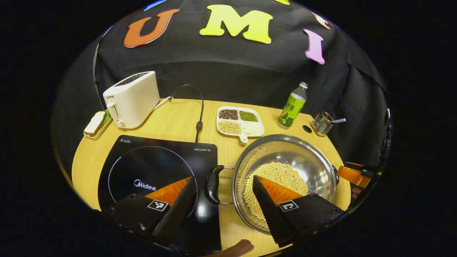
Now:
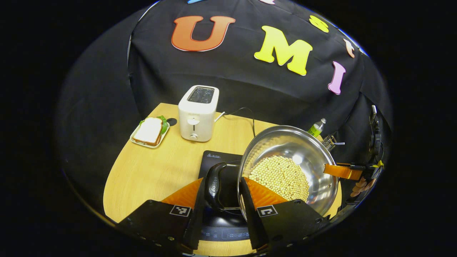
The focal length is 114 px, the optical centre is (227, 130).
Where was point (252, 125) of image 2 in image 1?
[202, 105]
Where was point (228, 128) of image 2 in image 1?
[169, 112]
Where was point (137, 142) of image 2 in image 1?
[86, 135]
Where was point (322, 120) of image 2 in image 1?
[302, 84]
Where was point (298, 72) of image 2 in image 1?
[259, 40]
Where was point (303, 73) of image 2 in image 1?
[267, 41]
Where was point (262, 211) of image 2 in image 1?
on the gripper
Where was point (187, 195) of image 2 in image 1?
on the gripper
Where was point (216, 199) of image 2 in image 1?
on the gripper
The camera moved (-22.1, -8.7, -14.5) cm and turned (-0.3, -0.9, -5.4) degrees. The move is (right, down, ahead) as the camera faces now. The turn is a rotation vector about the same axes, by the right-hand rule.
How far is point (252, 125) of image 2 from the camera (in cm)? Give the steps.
Match in image 1: (202, 105)
Lens distortion: small
Without the rotation = (202, 105) rotated by (0.3, 0.9, 5.4) degrees = (206, 102)
Shift in x = 206 − 252 = -46 px
Pixels from centre = 206 − 227 = -21 px
Depth = (focal length × move right − pixels from centre × move ahead) / shift = (114 × (-22.1) − (-21) × (-14.5)) / (-46) = (-2519.4 − 304.5) / (-46) = -2823.9 / (-46) = 61.4 cm
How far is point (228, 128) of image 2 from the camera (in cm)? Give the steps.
Match in image 1: (169, 112)
Lens distortion: too large to triangulate
Depth ≈ 55.1 cm
